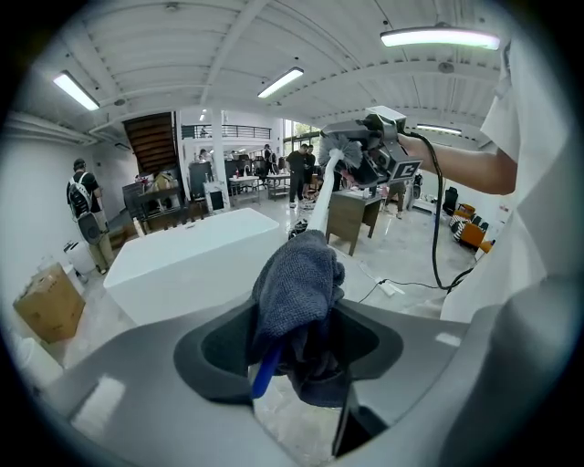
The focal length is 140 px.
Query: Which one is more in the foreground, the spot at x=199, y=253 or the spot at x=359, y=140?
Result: The spot at x=359, y=140.
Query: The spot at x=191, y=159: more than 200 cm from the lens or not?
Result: Yes.
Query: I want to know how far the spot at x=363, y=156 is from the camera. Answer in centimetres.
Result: 23.5 cm.
